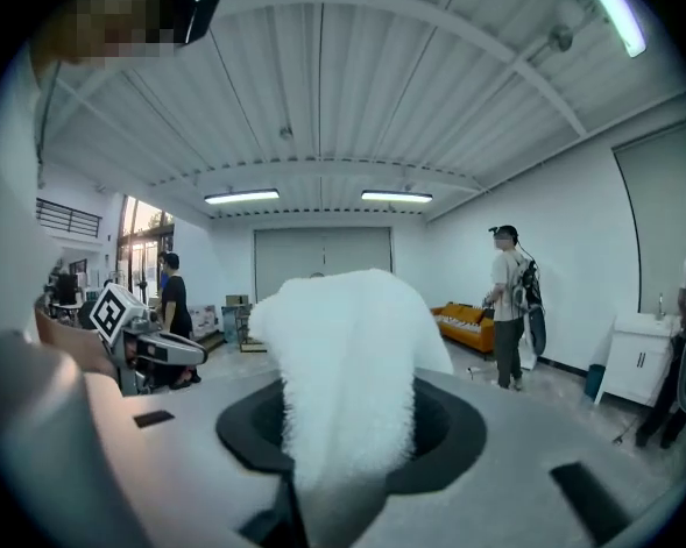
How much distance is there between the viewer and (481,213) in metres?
2.576

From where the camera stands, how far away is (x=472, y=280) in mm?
2931

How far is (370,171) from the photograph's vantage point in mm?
2193

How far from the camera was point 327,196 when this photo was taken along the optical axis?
10.844ft

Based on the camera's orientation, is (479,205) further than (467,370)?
Yes

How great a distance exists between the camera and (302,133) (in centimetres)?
162.5

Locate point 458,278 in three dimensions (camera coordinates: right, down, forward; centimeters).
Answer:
(246.1, 9.5, 332.2)

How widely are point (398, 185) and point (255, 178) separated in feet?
7.683

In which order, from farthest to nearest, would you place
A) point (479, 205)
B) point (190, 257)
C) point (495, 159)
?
point (190, 257) > point (479, 205) > point (495, 159)

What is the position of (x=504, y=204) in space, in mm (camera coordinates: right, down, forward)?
(2571, -1135, 2065)

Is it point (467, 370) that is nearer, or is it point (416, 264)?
point (467, 370)

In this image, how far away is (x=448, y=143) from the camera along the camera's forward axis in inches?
66.29

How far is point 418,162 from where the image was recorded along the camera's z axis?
2151 mm

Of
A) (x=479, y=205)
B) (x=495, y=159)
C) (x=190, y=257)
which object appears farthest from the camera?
(x=190, y=257)

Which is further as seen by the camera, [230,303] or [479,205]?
[230,303]

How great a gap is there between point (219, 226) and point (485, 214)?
5.823 metres

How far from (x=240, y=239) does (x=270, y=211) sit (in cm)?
103.3

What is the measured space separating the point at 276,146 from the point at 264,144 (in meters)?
0.140

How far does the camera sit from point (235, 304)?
3.828 metres

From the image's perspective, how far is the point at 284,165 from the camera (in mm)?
2092

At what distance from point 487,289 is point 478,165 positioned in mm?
2090

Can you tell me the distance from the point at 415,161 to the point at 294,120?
1686mm

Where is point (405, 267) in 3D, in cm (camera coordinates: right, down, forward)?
(158.5, -18.0, 425.5)
